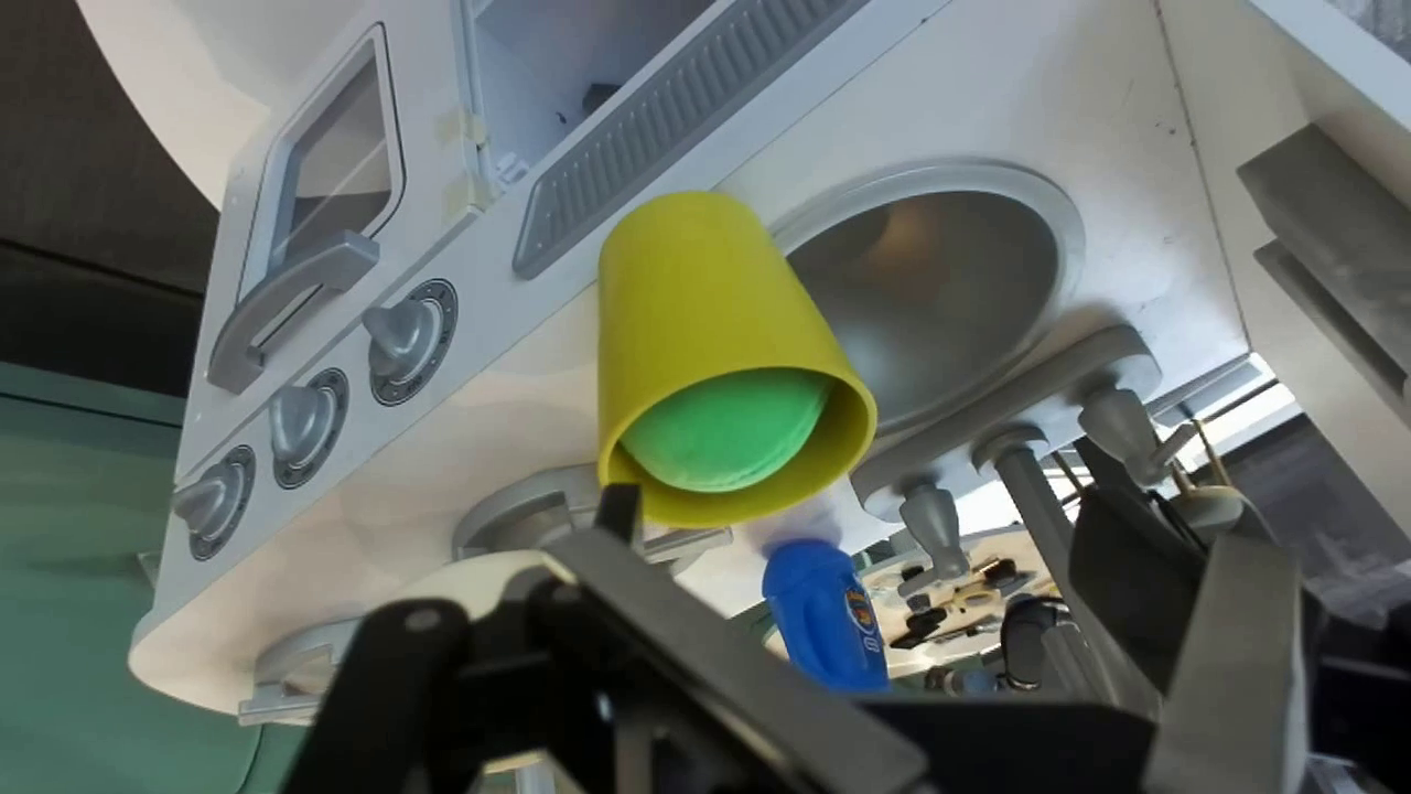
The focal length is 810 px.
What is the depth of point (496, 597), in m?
0.321
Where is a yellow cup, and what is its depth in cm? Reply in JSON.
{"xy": [708, 312], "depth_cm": 20.4}
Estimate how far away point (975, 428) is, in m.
0.383
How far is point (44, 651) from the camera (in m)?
1.571
